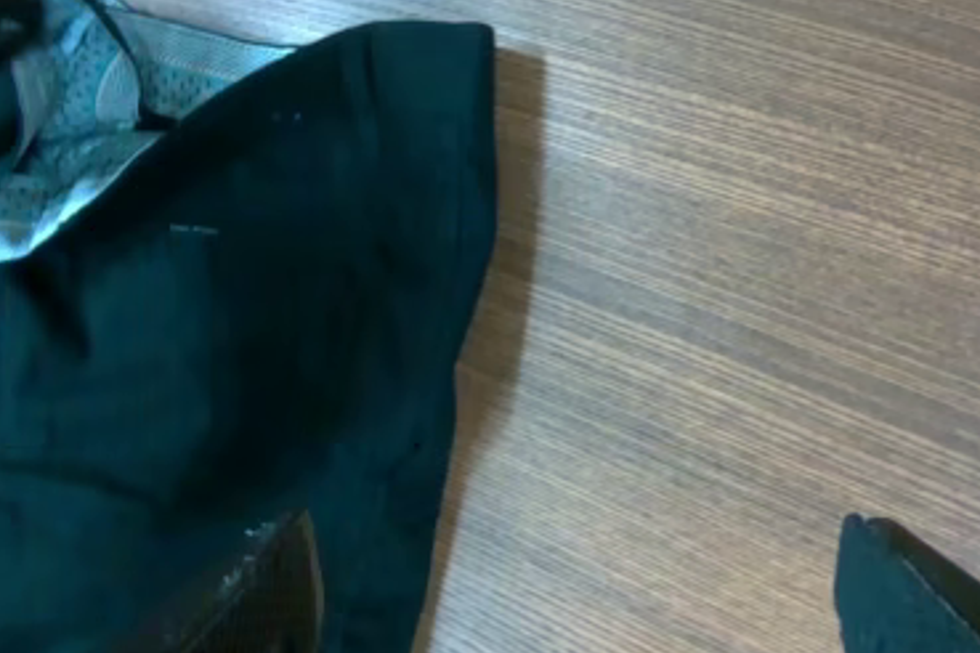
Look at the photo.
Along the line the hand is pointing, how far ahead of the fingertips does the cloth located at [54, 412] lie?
9.3 inches
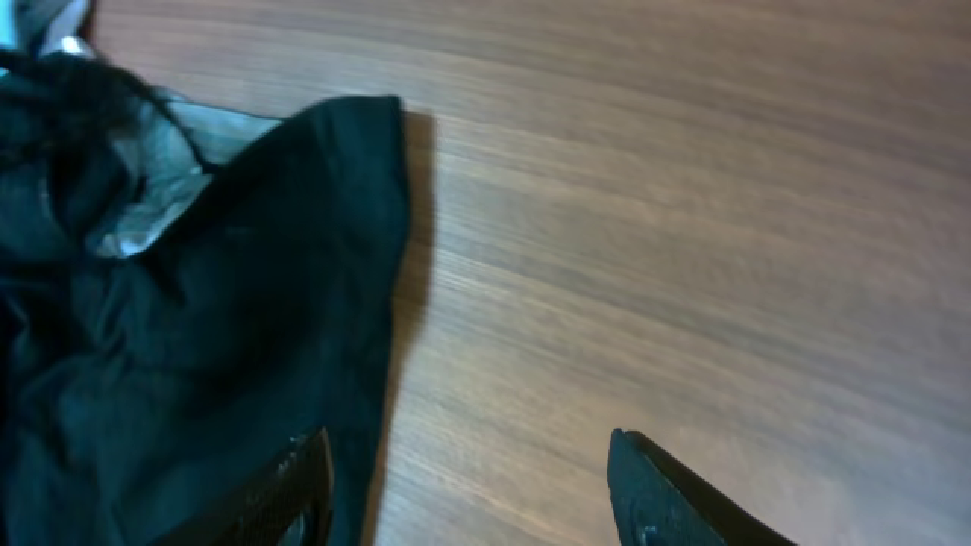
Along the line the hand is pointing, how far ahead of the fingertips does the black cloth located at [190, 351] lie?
9.4 inches
